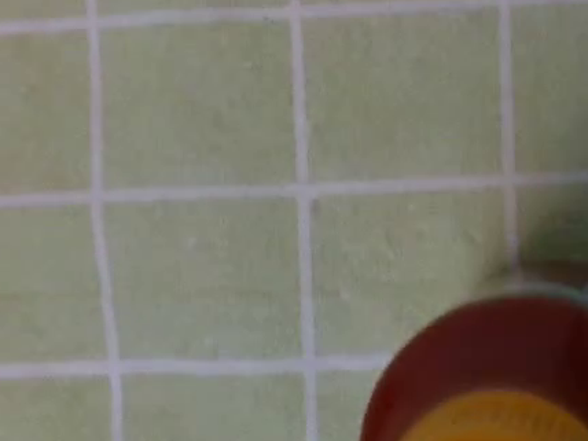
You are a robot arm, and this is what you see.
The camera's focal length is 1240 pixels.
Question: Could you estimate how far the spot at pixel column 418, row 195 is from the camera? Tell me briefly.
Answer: 28.0 cm from the camera.

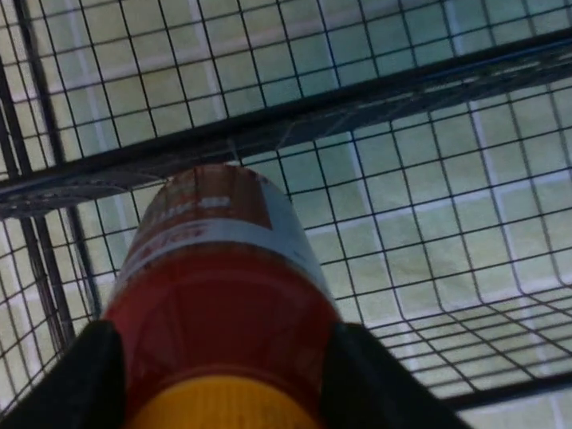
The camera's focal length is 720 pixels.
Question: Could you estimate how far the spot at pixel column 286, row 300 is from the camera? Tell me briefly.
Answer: 11.0 cm from the camera.

